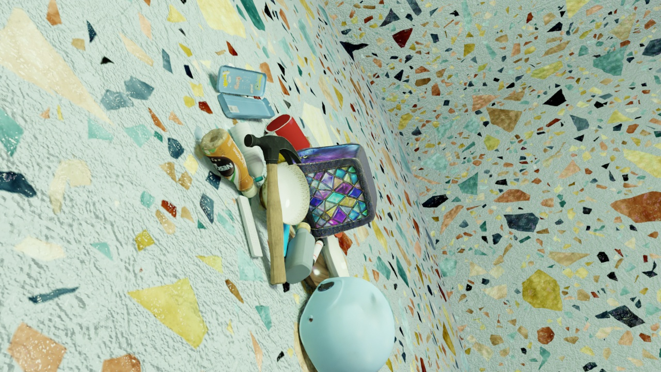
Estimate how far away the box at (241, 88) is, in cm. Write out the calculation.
Edge pixels: (220, 66), (274, 115)
True size parallel to the image plane ≈ 17.7 cm
Apparent size = sqrt((274 - 220)^2 + (115 - 66)^2) = 73 px
Focal length ≈ 470 px
Depth = focal length * true size / apparent size = 470 * 17.7 / 73 = 114.0 cm
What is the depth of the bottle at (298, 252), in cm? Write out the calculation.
Edge pixels: (302, 222), (297, 282)
True size parallel to the image plane ≈ 13.9 cm
Apparent size = sqrt((302 - 297)^2 + (282 - 222)^2) = 60 px
Depth = focal length * true size / apparent size = 470 * 13.9 / 60 = 108.9 cm
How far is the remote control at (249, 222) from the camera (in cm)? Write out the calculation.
Edge pixels: (241, 195), (257, 257)
True size parallel to the image plane ≈ 13.2 cm
Apparent size = sqrt((257 - 241)^2 + (257 - 195)^2) = 64 px
Depth = focal length * true size / apparent size = 470 * 13.2 / 64 = 96.9 cm
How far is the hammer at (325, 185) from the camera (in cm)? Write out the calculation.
Edge pixels: (326, 146), (326, 236)
True size parallel to the image plane ≈ 27.1 cm
Apparent size = 236 - 146 = 90 px
Depth = focal length * true size / apparent size = 470 * 27.1 / 90 = 141.5 cm
